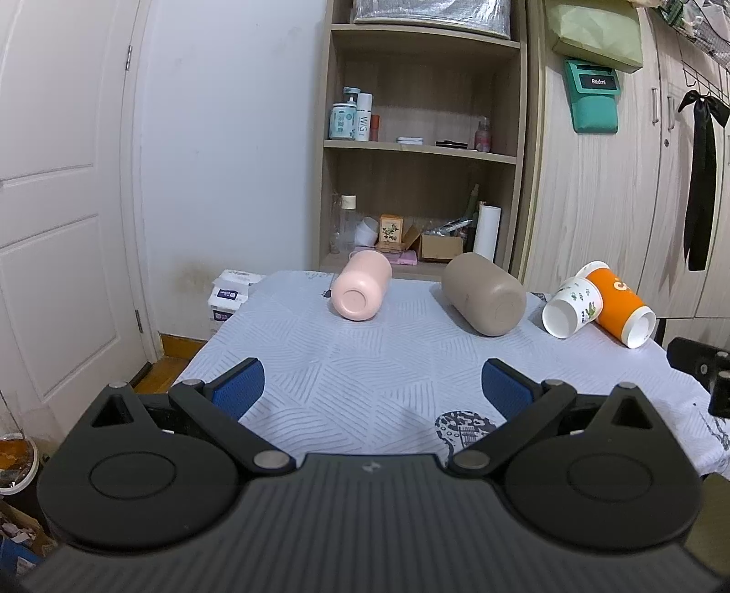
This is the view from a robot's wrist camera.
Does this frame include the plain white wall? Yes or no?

Yes.

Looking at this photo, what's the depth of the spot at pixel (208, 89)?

1001mm.

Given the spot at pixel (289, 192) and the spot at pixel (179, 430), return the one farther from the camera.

The spot at pixel (289, 192).

